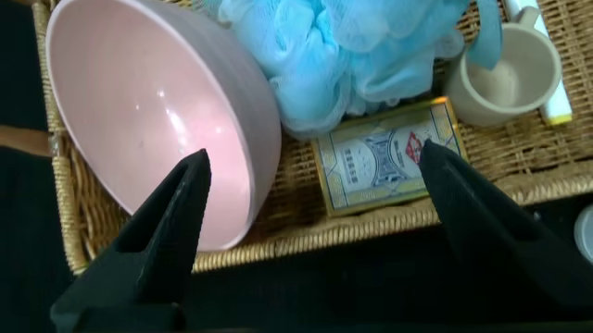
Which lies at a shorter distance from the camera: the pink bowl @ x=157, y=111 or the point at x=106, y=292?
1) the point at x=106, y=292 2) the pink bowl @ x=157, y=111
1)
Check: the card box @ x=384, y=155 nearer than 30 cm to camera?
1) Yes 2) No
1)
depth check: the point at x=468, y=89 vs the point at x=321, y=284, which is farther
1) the point at x=468, y=89 2) the point at x=321, y=284
2)
Pick the farther one: the point at x=371, y=143 or the point at x=145, y=285.
1) the point at x=371, y=143 2) the point at x=145, y=285
1)
Compare the point at x=54, y=113 with the point at x=14, y=191: which one is closer to the camera?
1) the point at x=54, y=113 2) the point at x=14, y=191
1)
